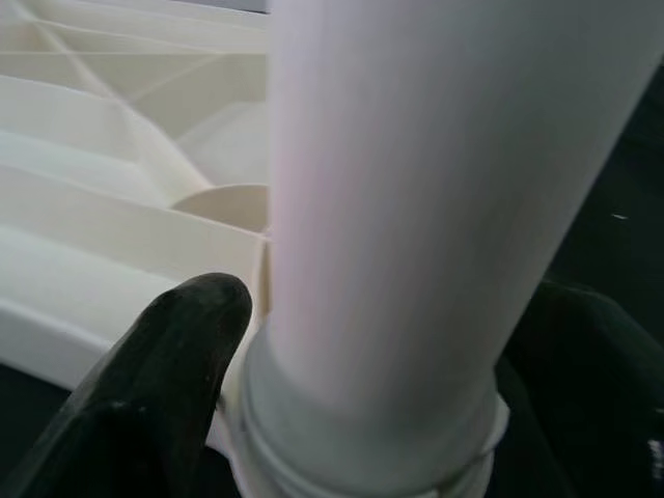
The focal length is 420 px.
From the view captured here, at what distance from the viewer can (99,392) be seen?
0.057 m

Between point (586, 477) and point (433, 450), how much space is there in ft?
0.075

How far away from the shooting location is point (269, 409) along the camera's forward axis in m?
0.071

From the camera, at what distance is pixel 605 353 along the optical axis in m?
0.063

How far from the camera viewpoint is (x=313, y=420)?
65mm

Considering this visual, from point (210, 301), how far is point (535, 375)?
5.8cm

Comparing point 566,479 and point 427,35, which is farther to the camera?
point 566,479

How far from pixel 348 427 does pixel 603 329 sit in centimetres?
4.1

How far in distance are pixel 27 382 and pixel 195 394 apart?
9.7 cm

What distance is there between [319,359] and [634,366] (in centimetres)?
4.5

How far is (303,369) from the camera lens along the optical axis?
65 mm

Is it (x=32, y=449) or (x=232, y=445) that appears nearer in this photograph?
(x=32, y=449)

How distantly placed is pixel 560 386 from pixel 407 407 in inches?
1.07

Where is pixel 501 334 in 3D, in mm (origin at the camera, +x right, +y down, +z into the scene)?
(27, 14, 67)

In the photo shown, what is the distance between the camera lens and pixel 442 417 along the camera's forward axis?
0.216 feet

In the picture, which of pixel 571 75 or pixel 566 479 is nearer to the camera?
pixel 571 75

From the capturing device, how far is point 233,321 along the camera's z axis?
0.254 feet

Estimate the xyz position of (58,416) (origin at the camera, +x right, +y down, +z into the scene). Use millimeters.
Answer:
(-37, 24, 57)

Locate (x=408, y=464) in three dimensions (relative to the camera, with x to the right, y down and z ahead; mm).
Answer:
(12, 34, 66)

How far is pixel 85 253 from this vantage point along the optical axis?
0.146 metres

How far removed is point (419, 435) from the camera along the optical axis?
65 mm
